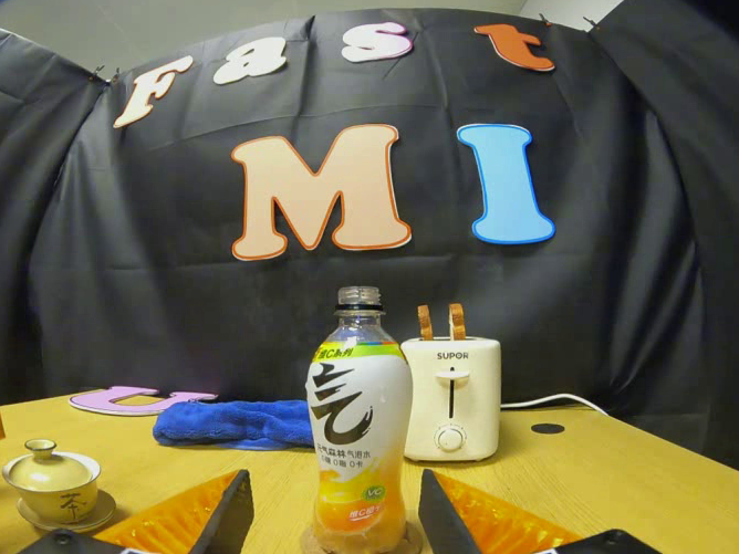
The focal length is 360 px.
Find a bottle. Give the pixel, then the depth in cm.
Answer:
[357, 437], 18.2 cm

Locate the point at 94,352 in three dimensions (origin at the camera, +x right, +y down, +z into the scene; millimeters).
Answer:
(-756, 206, 740)

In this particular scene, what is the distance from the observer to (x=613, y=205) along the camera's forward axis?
658mm

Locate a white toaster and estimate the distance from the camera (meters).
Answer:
(453,398), 0.402 meters

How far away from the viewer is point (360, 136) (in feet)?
2.430

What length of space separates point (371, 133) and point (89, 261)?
85.3cm

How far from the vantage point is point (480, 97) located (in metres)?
0.741

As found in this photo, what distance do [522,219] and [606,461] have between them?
0.543 meters

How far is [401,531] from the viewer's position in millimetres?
187

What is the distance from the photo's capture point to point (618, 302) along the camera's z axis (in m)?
0.642

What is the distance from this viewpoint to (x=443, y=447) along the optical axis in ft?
1.252

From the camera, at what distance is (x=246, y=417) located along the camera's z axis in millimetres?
454

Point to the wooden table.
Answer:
(632, 503)

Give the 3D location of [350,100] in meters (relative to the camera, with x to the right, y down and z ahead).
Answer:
(-0.038, -0.492, 0.764)

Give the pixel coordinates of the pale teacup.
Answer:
[54, 481]

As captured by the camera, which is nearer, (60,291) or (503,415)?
(503,415)

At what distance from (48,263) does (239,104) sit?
2.691ft

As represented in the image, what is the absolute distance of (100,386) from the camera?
725 millimetres

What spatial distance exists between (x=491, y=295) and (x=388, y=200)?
0.301 metres

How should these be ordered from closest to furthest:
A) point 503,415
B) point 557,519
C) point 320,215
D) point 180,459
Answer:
point 557,519 < point 180,459 < point 503,415 < point 320,215

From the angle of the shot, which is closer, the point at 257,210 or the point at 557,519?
the point at 557,519
